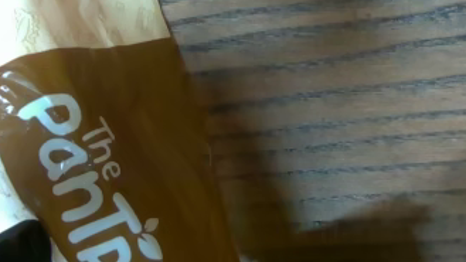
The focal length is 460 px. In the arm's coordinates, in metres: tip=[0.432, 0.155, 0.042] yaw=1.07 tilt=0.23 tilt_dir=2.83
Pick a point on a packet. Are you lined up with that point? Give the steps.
Packet: pixel (23, 118)
Spot straight below the gripper: (301, 161)
Error right in the picture ~ -0.054 m
Error up in the picture ~ 0.028 m
Picture right, in the arm's axes = (cos(yaw), sin(yaw)) = (cos(1.07), sin(1.07)) = (0.480, 0.877)
Picture up, in the arm's axes = (-sin(yaw), cos(yaw)) = (-0.877, 0.480)
Move = error right * picture right + error up * picture up = -0.054 * (0.480, 0.877) + 0.028 * (-0.877, 0.480) = (-0.050, -0.034) m
Target = tip + move = (0.432, 0.155) + (-0.050, -0.034) = (0.382, 0.121) m
Length of the move = sqrt((-0.050)**2 + (-0.034)**2) = 0.060 m
Lined up (within 0.02 m)? 0.060 >= 0.02, so no
